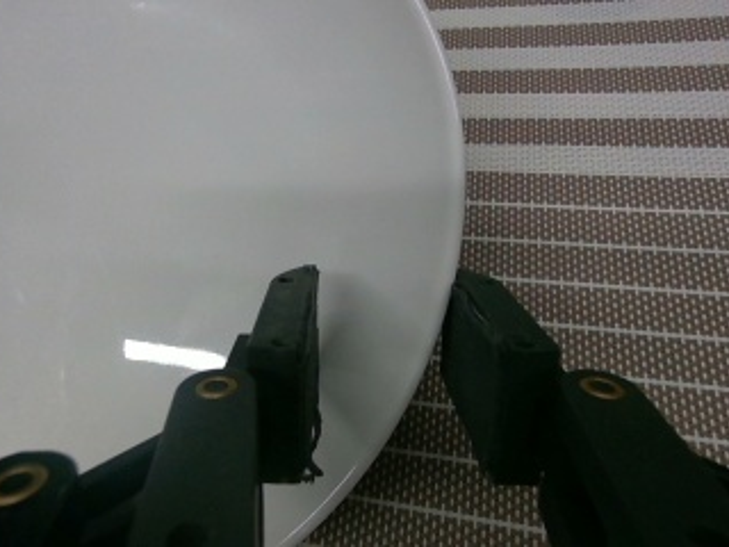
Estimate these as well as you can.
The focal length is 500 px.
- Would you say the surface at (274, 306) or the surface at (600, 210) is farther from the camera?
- the surface at (600, 210)
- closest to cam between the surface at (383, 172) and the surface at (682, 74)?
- the surface at (383, 172)
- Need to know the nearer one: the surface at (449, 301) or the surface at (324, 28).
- the surface at (449, 301)
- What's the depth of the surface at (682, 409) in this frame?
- ~12.4 centimetres
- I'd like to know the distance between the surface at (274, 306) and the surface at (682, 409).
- ~10.5 centimetres
